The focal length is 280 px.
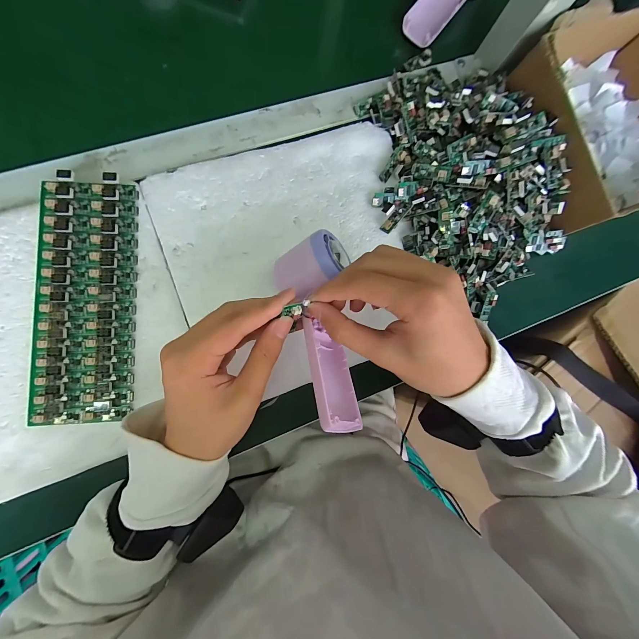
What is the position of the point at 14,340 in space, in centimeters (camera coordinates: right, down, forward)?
(-27.1, 1.8, 25.2)

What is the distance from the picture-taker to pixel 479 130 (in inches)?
12.06

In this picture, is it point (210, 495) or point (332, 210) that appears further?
point (332, 210)

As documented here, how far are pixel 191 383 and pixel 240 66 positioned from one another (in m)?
0.886

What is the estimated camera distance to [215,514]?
0.776 feet

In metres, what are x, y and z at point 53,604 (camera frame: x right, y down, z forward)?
(-0.198, 0.212, 0.211)

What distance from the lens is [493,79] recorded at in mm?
332

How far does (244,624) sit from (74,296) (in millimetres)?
288

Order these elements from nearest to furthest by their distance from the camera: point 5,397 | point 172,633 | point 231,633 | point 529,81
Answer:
point 231,633, point 172,633, point 5,397, point 529,81

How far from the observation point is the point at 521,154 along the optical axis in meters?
0.282

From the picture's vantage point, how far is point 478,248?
0.983ft

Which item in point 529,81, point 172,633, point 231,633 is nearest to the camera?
point 231,633

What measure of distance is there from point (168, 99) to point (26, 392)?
77.0cm

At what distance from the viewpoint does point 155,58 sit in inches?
25.28

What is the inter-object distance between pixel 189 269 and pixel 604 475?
1.312ft

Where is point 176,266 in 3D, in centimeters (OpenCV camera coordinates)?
(-14.2, -5.3, 28.1)

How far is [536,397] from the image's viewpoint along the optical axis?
0.204 meters

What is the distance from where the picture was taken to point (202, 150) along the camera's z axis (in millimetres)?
304

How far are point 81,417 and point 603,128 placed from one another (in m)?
0.629

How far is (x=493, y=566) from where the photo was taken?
19.0cm

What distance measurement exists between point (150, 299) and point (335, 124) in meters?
0.274

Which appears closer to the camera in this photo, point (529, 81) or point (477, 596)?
point (477, 596)
